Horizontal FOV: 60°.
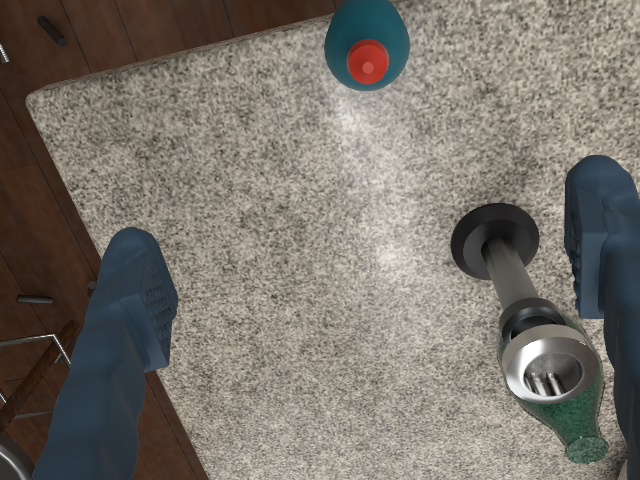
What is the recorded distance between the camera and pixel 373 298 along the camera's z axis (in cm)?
69.2

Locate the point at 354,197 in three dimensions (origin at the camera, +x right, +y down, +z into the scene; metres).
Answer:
(0.039, -0.048, 0.627)

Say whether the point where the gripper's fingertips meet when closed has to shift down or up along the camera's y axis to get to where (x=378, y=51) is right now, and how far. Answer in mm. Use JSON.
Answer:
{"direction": "up", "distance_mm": 134}

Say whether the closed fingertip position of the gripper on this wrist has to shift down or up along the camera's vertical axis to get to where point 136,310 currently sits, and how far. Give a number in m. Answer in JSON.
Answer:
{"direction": "down", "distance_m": 0.020}

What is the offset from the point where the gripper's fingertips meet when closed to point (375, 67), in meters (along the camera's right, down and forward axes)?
(0.028, -0.122, 0.218)

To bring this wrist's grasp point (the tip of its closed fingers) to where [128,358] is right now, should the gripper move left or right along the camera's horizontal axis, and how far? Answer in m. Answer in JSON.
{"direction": "left", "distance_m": 0.059}

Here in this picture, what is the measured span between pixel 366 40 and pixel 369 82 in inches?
1.19

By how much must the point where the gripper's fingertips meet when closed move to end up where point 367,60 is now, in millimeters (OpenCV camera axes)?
(22, -127, 215)

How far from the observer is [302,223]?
0.648 metres

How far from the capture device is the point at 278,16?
1.432 m

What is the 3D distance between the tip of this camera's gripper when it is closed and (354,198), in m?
0.455

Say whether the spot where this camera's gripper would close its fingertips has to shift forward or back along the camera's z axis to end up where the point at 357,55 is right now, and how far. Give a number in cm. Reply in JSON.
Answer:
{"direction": "forward", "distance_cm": 22.0}

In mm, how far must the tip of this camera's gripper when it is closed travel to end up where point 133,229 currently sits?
70

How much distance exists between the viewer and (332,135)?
23.39 inches

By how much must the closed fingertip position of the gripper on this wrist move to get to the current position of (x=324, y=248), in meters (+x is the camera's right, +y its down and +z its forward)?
(-0.006, 0.011, 0.485)

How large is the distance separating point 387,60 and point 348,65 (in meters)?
0.029

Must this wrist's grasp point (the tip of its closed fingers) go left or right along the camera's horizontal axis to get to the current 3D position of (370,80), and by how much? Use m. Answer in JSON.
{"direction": "right", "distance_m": 0.026}

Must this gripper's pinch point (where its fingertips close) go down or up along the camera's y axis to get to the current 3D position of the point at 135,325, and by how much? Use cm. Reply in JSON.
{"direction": "down", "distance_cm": 2.4}

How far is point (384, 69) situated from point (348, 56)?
0.029 meters

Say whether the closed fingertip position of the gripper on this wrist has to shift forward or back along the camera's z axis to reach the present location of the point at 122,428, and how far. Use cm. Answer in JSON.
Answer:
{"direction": "back", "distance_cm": 5.9}
